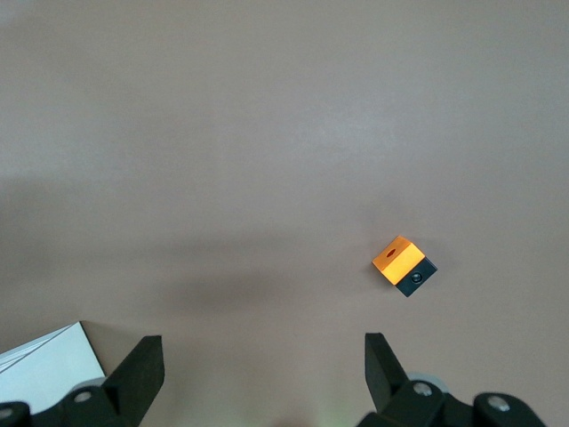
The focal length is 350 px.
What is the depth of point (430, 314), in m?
0.66
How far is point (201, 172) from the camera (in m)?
0.64
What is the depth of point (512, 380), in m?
0.67
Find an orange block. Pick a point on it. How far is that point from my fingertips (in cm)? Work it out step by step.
Where the fingertips would meet: pixel (263, 340), depth ≈ 16.4 cm
Orange block: pixel (402, 255), depth ≈ 57.2 cm
Forward = object depth − fingertip depth = 57.2 − 16.4 = 40.8 cm
Right of the fingertips ≈ 20.4 cm
Down from the fingertips ≈ 0.8 cm
Total distance = √(forward² + right² + down²) = √(40.8² + 20.4² + 0.8²) = 45.6 cm
